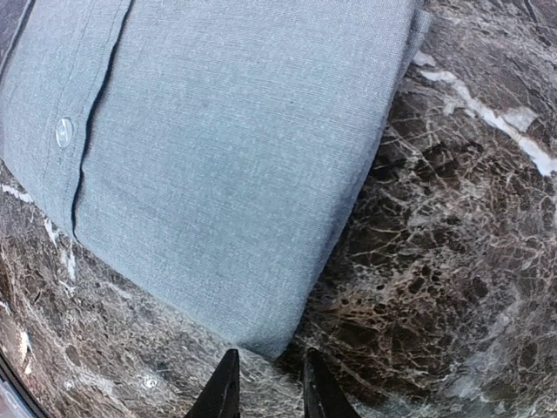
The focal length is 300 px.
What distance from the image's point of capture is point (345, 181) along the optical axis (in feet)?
0.26

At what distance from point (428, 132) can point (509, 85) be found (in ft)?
0.12

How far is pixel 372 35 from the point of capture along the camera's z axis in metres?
0.07

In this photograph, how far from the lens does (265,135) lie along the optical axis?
0.280 feet

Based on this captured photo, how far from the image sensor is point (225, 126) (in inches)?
3.49

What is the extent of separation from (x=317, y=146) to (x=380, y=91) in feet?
0.08

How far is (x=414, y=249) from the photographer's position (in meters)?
0.09

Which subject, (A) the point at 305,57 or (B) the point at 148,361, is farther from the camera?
(B) the point at 148,361

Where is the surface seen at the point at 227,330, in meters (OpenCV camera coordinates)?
(-0.015, 0.043, 0.099)

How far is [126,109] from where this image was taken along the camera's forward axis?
100 mm

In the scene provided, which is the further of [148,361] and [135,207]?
[148,361]

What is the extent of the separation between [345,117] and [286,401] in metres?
0.11

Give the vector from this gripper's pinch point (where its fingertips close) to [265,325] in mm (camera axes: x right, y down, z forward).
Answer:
(-2, -13, 1)

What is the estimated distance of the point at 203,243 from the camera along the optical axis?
97mm

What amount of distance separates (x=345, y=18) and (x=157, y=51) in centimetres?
6.7

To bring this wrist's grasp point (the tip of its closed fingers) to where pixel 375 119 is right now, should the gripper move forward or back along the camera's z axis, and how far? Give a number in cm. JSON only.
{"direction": "back", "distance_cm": 1.8}

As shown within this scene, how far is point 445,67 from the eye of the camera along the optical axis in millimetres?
78

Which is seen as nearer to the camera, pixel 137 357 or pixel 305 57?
pixel 305 57

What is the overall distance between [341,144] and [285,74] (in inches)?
1.05

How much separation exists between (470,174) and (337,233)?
47mm

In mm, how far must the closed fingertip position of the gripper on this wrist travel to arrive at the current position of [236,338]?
15

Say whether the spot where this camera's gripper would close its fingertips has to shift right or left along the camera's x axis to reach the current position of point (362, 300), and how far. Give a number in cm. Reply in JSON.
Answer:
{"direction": "right", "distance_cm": 3.0}

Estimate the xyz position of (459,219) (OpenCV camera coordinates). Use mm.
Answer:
(59, 3, 80)

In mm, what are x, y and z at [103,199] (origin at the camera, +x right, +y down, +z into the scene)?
(-69, -4, 110)

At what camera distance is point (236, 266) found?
94 mm
